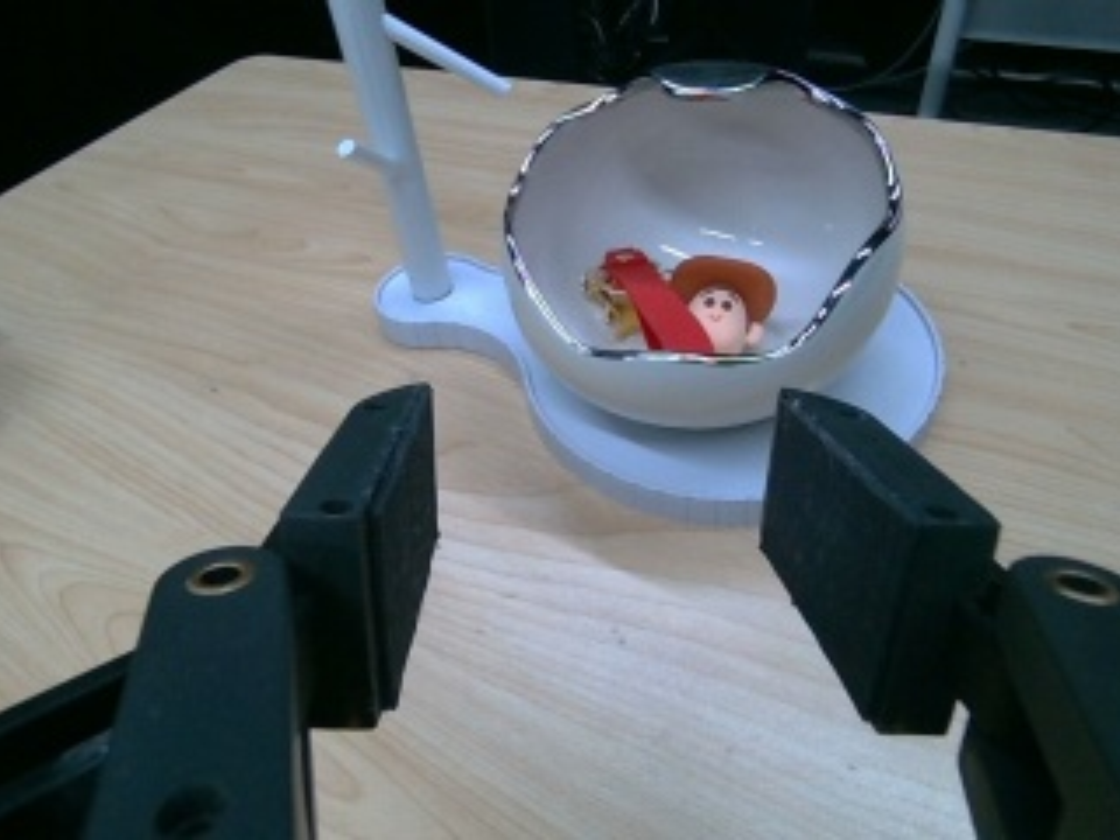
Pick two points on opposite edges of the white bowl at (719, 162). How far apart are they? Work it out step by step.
Real span ≈ 12.2 cm
Opposite edges: (703, 68), (703, 425)
Span in the image = 425 - 68 = 357 px
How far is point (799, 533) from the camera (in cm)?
9.5
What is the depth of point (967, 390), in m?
0.299
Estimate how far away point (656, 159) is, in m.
0.315
